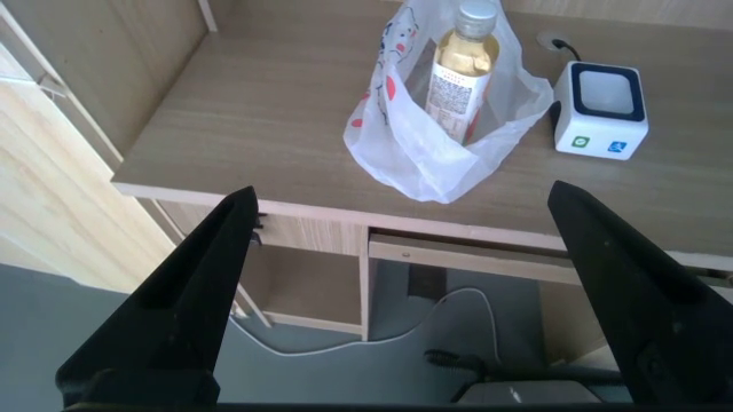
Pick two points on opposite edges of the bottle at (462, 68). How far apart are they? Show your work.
Actual size ≈ 5.7 cm
Opposite edges: (434, 60), (489, 76)
Size in pixels = √((489 − 434)² + (76 − 60)²) = 57 px
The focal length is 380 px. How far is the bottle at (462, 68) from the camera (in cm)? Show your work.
Depth = focal length × actual size / size in pixels = 380 × 5.7 / 57 = 38.0 cm
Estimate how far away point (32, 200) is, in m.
0.621
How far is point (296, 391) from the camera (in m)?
0.940
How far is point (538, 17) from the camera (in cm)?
64.6
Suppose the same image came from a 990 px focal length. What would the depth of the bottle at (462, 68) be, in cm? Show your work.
Depth = focal length × actual size / size in pixels = 990 × 5.7 / 57 = 99.0 cm
